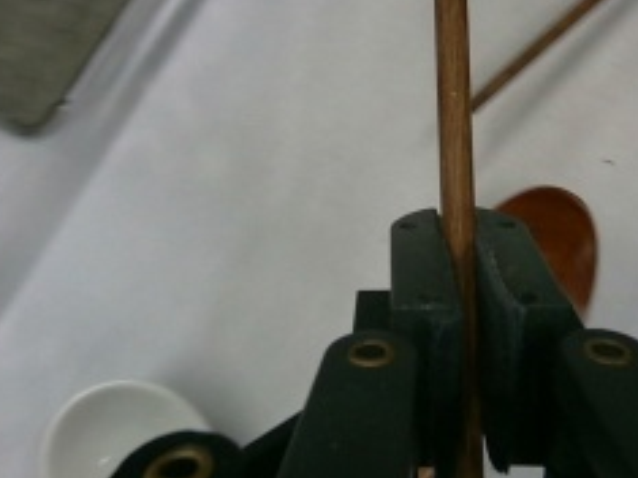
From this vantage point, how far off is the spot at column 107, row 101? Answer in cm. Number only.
21.1

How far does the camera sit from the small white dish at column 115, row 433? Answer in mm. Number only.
167

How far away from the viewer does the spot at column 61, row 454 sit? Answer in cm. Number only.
16.2

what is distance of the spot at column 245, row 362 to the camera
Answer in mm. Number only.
180

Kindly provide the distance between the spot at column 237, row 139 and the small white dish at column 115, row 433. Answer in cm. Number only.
9.5

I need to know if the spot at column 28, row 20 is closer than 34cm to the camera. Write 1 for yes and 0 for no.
1

